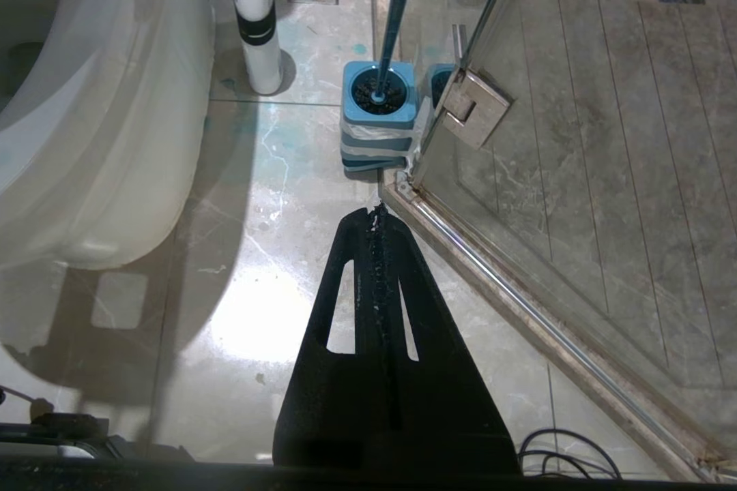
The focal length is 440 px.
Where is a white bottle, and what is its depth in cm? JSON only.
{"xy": [261, 53], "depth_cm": 68.1}
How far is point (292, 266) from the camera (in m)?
0.684
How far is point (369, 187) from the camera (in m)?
0.724
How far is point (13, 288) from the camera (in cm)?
67.8
